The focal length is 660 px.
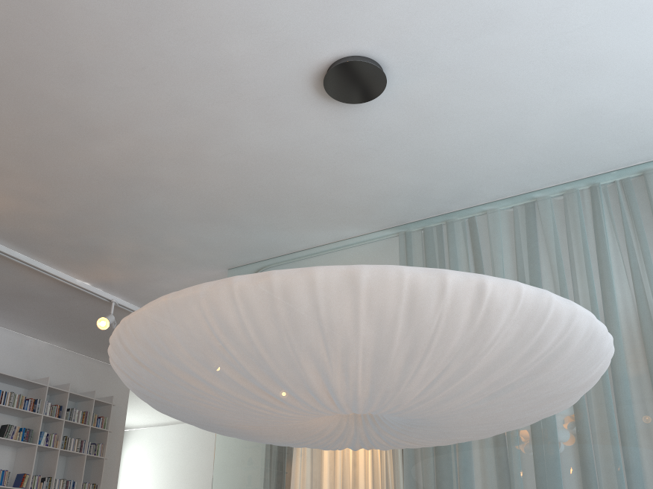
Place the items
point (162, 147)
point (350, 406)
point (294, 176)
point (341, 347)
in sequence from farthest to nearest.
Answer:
point (294, 176)
point (162, 147)
point (350, 406)
point (341, 347)

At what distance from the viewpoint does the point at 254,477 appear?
3384 mm

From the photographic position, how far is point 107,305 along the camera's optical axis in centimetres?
465

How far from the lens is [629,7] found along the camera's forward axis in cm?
226

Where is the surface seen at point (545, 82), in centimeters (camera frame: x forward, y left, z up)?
(258, -83, 62)

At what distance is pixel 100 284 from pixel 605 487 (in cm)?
322

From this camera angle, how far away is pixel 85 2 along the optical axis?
2.25 m

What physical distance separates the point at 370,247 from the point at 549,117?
121 centimetres

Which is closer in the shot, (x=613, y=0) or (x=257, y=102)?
(x=613, y=0)

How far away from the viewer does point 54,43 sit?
7.91 ft

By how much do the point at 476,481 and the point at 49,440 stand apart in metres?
3.56

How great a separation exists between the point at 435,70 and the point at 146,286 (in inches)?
102

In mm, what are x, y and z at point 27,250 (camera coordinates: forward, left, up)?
(3885, 1771, -36)

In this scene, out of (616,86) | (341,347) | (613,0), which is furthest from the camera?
(616,86)

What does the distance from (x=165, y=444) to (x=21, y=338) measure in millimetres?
3360

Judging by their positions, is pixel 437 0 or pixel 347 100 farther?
pixel 347 100

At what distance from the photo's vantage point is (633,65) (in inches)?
98.2

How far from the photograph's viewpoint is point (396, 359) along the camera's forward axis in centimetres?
146

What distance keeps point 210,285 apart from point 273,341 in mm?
186

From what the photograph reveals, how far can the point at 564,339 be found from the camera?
5.02ft

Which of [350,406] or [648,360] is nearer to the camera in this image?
[350,406]

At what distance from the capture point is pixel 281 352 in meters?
1.46

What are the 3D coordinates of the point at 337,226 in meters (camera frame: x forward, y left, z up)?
(3.60, -0.06, 0.10)
